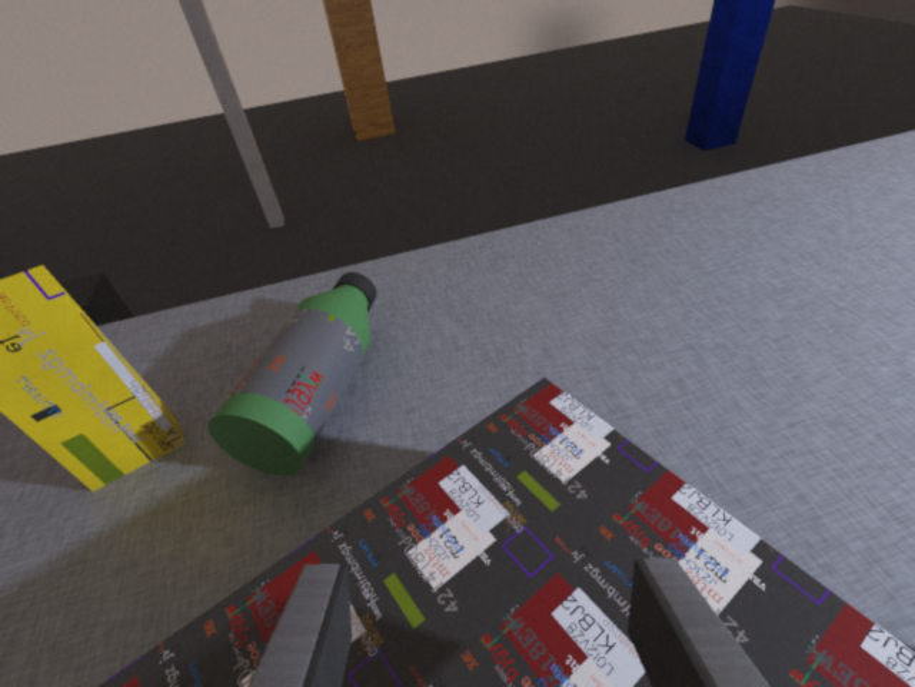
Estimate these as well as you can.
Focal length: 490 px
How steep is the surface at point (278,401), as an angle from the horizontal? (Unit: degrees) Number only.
32
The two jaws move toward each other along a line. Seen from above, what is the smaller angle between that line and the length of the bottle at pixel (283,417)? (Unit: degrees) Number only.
75
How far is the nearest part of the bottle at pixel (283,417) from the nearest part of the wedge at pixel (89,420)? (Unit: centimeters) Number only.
4.2
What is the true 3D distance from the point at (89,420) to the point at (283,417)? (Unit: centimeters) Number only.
10.9
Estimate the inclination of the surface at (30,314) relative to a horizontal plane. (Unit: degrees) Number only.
90
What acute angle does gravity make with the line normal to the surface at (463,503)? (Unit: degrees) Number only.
0
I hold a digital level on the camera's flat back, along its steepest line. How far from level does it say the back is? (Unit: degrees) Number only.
48
